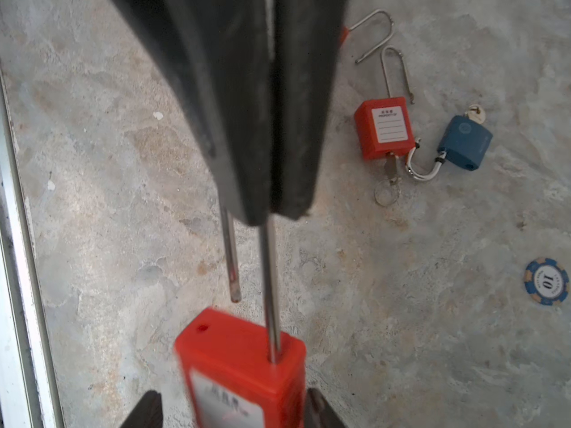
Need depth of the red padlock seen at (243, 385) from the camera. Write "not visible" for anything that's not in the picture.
7.4 cm
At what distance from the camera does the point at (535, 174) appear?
34.6 cm
